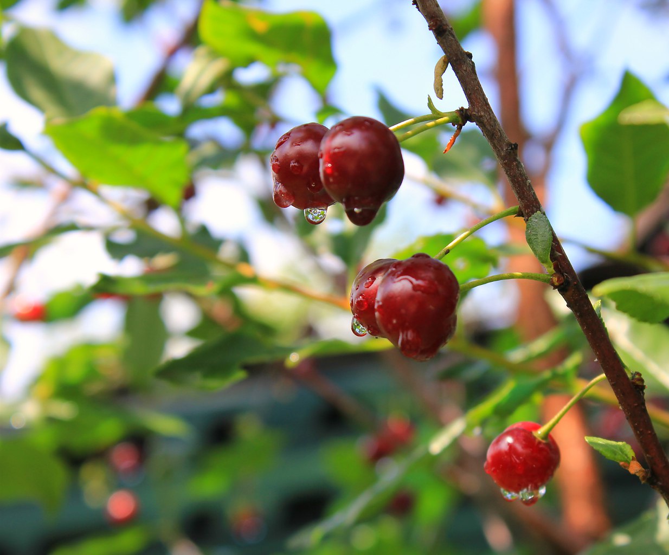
**Question:** What's the dark red cherry at [361, 166]'s width (meters)? Number only.
**Answer:** 0.014

